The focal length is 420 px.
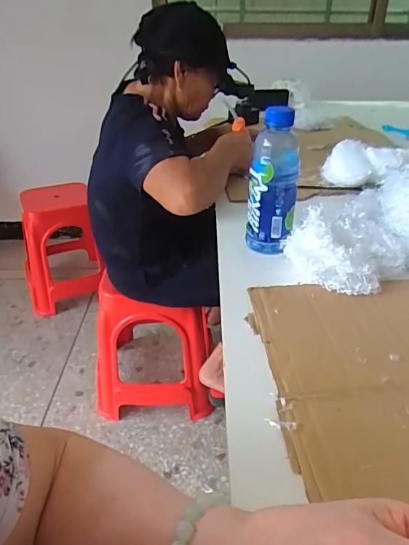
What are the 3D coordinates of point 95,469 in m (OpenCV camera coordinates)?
(-0.073, 0.133, 0.286)

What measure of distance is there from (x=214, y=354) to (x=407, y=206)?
76.7 centimetres

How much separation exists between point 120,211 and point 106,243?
0.098 m

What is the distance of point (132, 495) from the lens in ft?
0.849

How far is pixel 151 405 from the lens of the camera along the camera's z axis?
135.9 centimetres

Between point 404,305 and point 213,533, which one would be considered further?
point 404,305

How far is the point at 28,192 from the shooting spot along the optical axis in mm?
1918

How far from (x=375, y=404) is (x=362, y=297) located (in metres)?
0.184

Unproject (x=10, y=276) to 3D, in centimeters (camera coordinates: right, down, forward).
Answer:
(-103.3, 2.1, 225.4)

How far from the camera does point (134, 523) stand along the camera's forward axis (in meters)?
0.244

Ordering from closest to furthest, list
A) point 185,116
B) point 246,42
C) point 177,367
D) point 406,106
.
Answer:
point 185,116 < point 177,367 < point 406,106 < point 246,42

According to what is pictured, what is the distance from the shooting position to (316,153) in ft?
4.235

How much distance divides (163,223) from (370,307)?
603 mm

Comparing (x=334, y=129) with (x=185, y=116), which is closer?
(x=185, y=116)

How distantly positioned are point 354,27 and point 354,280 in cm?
230.8

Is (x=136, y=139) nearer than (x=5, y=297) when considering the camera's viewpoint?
Yes

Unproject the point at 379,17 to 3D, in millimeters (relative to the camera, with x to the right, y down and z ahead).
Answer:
(942, -1373, 2277)

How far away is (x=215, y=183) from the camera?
751mm

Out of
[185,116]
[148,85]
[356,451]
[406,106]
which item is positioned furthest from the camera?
[406,106]

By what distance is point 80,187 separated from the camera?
1.896 m

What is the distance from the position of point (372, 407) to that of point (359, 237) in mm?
263

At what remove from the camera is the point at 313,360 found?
45.7 centimetres

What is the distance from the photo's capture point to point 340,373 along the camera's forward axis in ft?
1.447
